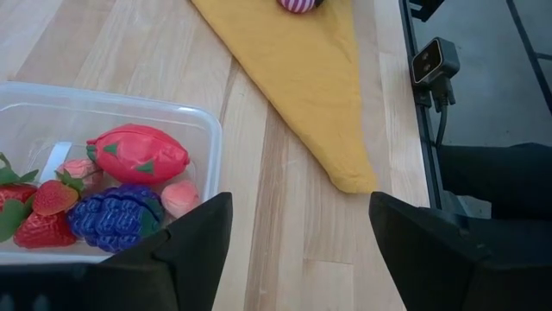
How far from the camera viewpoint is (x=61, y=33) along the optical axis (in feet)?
0.921

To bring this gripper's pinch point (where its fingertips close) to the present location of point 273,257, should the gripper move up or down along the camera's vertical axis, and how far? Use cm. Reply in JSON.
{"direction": "down", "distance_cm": 6.5}

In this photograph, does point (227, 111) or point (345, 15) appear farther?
point (345, 15)

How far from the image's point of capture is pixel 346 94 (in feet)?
1.067

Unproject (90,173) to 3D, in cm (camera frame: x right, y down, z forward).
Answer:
(-14.0, 1.1, 20.7)

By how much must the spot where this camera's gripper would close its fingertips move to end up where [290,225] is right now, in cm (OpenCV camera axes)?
(0.1, 4.2, 14.1)

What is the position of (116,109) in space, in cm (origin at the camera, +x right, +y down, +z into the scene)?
(-12.6, -3.8, 21.5)

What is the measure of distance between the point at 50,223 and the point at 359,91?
0.318 meters

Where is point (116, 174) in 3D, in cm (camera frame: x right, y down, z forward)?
(-11.9, 1.3, 20.5)

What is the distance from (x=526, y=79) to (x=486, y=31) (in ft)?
1.438

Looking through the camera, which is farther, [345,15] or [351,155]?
[345,15]

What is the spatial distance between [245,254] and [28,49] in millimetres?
283

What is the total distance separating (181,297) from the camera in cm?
6.3

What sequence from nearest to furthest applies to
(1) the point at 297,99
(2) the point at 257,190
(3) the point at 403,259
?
1. (3) the point at 403,259
2. (2) the point at 257,190
3. (1) the point at 297,99

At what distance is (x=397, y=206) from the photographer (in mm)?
90

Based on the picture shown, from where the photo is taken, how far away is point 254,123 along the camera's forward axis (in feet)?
0.939

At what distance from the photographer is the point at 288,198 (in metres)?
0.260

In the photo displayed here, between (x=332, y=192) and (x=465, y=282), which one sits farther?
(x=332, y=192)

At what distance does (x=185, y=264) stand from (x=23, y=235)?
0.190 m

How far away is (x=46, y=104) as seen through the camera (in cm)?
20.8

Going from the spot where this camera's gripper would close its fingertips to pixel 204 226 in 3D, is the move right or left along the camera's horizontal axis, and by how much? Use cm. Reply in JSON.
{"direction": "left", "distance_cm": 3.0}

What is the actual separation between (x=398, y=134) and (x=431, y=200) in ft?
0.270

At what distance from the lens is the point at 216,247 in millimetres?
85

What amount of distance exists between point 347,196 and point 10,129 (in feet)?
0.955

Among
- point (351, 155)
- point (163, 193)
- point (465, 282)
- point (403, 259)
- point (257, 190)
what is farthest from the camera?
point (351, 155)

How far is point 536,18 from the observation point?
2197mm

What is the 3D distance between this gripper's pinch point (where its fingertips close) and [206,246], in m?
0.044
